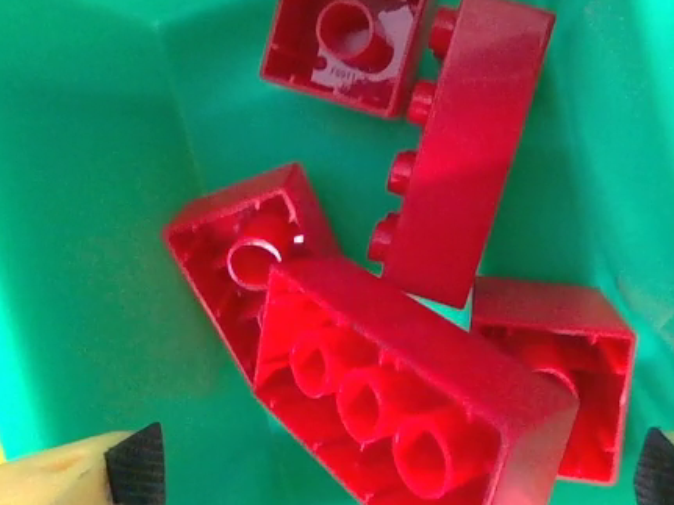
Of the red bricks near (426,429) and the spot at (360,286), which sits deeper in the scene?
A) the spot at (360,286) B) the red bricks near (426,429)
A
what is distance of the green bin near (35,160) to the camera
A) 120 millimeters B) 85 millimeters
A
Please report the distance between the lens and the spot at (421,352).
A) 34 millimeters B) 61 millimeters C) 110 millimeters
C
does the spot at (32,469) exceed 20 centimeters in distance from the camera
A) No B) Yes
A
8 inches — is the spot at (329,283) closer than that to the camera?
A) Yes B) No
A
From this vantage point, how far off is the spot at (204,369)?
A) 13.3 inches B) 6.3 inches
B
